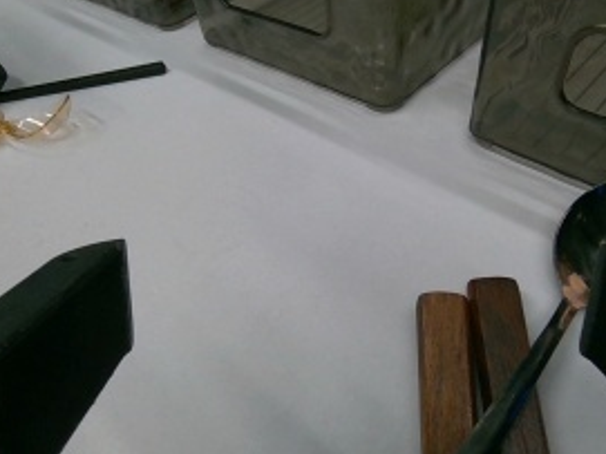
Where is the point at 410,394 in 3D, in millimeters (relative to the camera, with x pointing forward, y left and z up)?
(145, -32, -50)

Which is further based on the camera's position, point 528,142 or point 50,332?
point 528,142

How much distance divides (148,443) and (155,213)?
3.89 inches

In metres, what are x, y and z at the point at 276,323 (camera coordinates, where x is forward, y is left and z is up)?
(0.168, 0.009, -0.033)

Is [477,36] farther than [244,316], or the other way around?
[477,36]

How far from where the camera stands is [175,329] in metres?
0.172

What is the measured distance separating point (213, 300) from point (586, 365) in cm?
12.3

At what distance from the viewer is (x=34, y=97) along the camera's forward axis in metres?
0.296

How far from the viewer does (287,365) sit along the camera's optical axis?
157 mm

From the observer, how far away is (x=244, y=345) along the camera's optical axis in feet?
0.536

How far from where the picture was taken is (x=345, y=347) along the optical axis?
15.8 cm

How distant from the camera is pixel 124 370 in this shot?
0.537 ft

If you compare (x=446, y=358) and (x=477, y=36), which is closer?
(x=446, y=358)

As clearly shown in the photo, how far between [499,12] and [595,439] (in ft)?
0.459

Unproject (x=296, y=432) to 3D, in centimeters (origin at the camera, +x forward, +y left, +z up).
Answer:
(14.2, 0.2, -6.0)

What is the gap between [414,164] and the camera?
0.692ft

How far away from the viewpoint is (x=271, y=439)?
142 mm

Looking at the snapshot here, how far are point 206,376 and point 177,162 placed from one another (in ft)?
0.373

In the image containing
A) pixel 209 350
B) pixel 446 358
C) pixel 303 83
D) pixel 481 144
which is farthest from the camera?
pixel 303 83

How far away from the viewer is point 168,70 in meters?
0.294

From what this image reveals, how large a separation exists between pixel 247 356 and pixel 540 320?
0.314 ft

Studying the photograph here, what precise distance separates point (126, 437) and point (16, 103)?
0.235 m

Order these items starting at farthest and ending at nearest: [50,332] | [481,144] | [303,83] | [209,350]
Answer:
[303,83]
[481,144]
[209,350]
[50,332]
